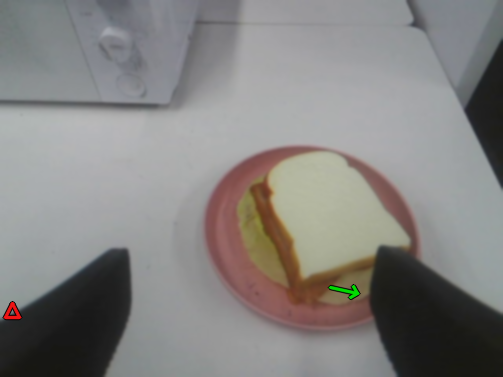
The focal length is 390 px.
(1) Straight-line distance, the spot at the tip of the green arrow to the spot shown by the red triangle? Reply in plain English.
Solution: The spot at the tip of the green arrow and the spot shown by the red triangle are 0.313 meters apart.
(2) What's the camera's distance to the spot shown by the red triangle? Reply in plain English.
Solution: The z-distance from the camera to the spot shown by the red triangle is 0.362 meters.
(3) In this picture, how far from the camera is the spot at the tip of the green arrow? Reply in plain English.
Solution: As far as I can tell, the spot at the tip of the green arrow is 0.346 meters from the camera.
